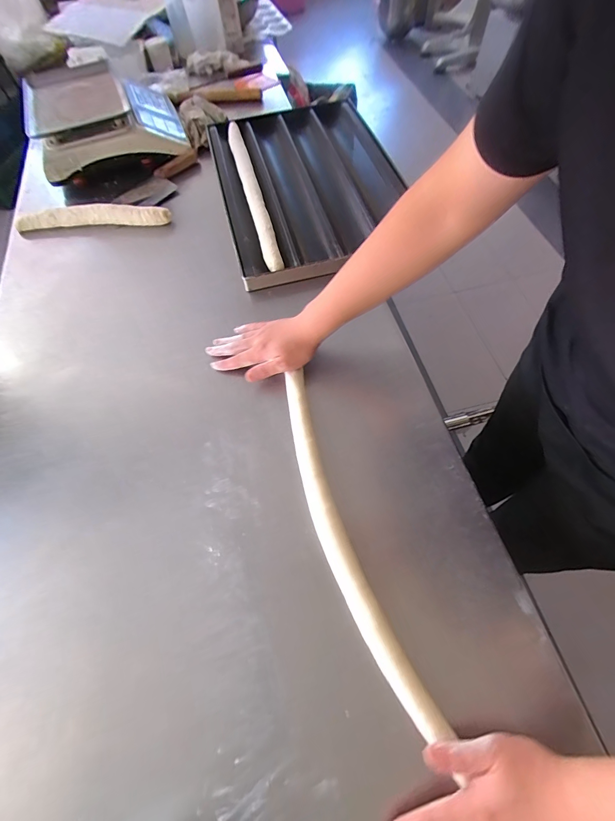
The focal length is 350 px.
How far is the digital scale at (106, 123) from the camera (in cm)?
88.5
